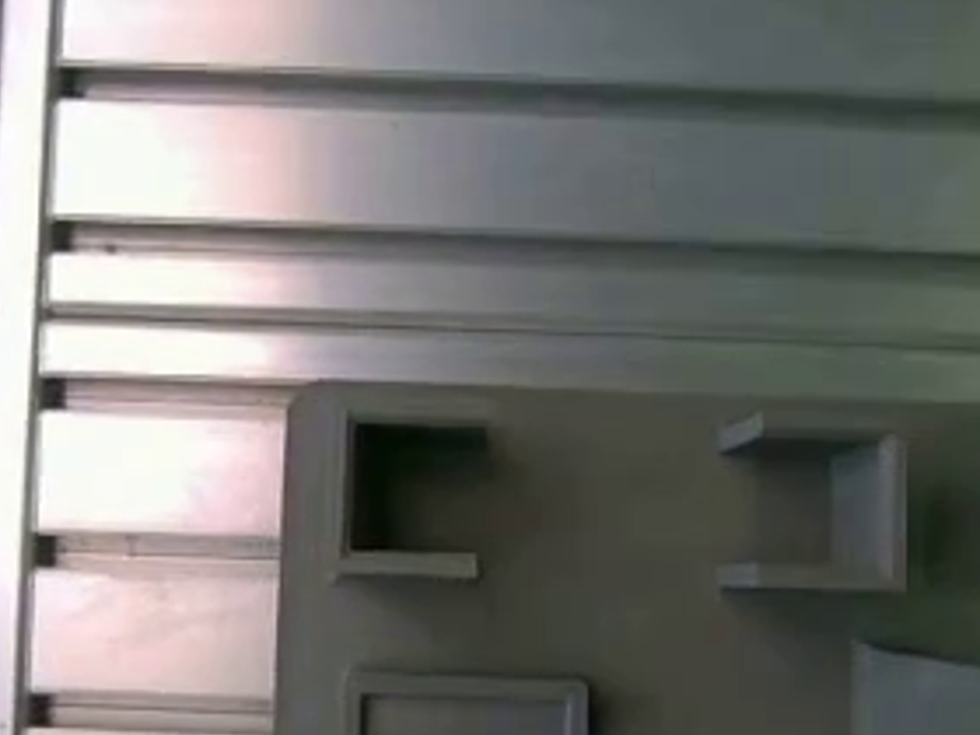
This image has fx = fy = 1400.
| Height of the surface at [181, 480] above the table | 0 mm. |
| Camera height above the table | 349 mm. |
